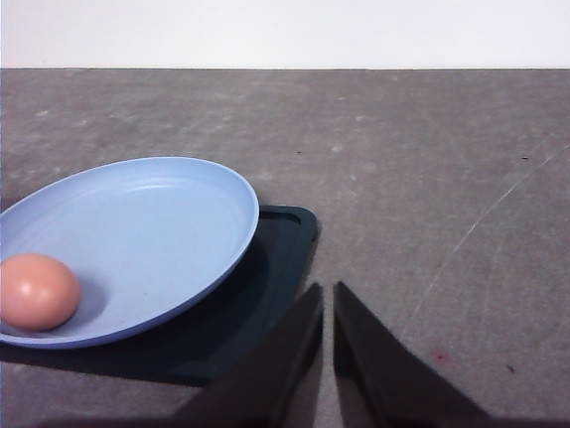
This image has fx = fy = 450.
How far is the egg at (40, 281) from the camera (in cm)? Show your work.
Real size: about 4.6 cm
Endpoints: (40, 254), (40, 330)
Size in the image = 330 - 254 = 76 px
Distance = focal length * real size / size in the image = 450 * 4.6 / 76 = 27.2 cm
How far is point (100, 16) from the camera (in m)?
0.72
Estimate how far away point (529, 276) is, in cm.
30.3
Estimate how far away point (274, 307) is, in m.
0.28
